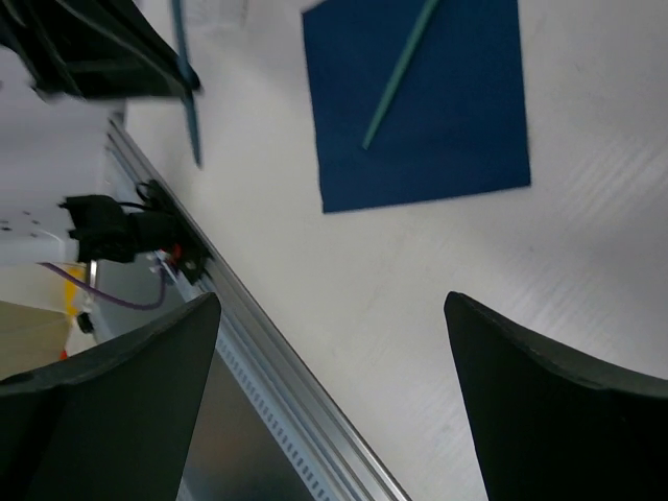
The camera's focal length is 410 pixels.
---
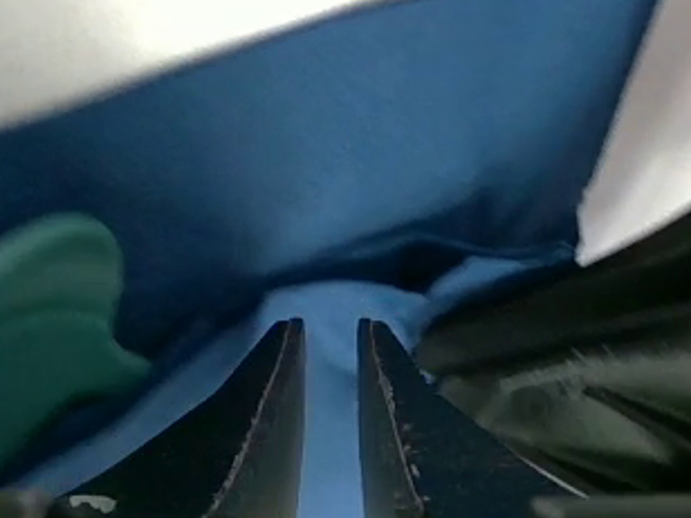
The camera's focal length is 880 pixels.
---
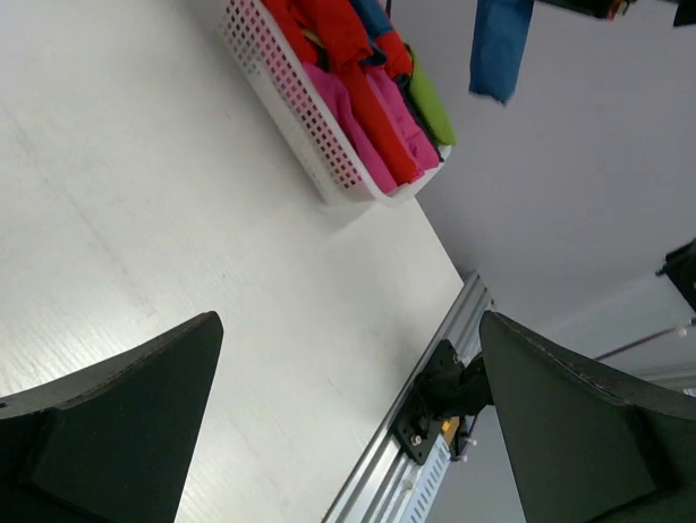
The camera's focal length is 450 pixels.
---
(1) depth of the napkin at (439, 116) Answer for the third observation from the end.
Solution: 31.4 cm
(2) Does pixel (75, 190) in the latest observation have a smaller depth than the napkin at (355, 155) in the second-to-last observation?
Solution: no
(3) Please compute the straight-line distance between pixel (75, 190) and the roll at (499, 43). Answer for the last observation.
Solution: 37.5 cm
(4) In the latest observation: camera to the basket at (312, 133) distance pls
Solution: 54.3 cm
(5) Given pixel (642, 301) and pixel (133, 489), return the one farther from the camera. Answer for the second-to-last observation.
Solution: pixel (642, 301)
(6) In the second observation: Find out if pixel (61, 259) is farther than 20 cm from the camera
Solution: no
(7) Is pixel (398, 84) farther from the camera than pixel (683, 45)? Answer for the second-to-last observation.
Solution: no
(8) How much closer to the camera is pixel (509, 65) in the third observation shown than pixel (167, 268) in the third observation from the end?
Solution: 30.5 cm
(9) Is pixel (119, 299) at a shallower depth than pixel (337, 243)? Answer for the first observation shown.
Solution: no
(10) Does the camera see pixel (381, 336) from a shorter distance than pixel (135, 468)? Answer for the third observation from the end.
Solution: no
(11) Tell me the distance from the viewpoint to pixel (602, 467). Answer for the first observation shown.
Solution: 6.4 cm
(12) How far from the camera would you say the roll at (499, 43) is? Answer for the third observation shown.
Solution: 36.1 cm
